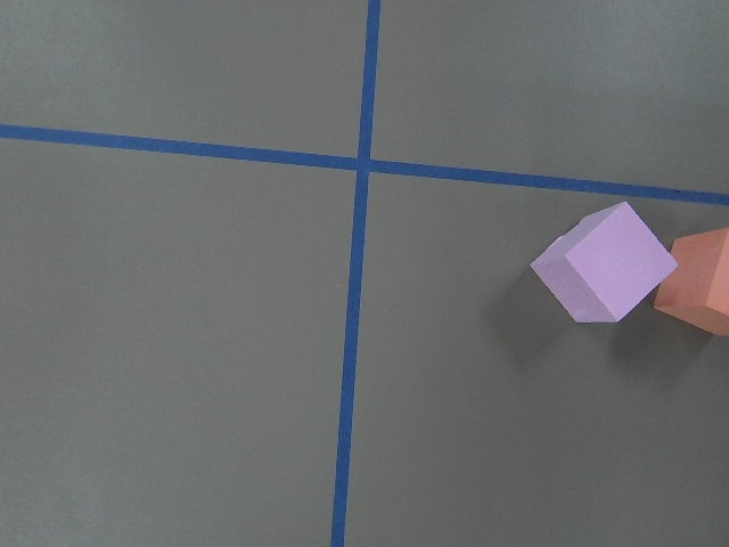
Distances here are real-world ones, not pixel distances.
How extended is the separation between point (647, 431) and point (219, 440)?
0.343 m

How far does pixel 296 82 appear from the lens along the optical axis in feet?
1.375

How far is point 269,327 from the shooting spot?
1.337 ft

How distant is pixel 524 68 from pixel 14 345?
0.453 metres

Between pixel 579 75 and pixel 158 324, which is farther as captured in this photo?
pixel 579 75

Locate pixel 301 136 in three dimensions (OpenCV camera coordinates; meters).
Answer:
(-0.050, -0.110, 0.417)

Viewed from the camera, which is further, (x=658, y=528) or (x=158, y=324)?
(x=658, y=528)

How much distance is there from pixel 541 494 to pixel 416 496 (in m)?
0.101

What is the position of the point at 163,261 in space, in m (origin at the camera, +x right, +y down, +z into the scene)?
(-0.153, -0.011, 0.403)

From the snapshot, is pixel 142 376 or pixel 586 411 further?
pixel 586 411

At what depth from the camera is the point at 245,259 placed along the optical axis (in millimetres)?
408

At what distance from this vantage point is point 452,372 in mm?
419

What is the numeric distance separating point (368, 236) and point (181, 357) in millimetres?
170

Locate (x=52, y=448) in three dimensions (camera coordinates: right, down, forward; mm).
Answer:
(-230, 127, 388)

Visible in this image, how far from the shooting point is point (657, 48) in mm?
449

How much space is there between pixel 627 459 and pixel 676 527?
7.0cm

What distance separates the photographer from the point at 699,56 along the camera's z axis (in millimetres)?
453

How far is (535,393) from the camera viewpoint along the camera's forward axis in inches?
16.70

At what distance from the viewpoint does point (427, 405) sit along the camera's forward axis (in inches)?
16.37

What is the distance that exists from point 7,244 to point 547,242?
41.7cm

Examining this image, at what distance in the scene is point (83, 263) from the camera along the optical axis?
1.302 ft
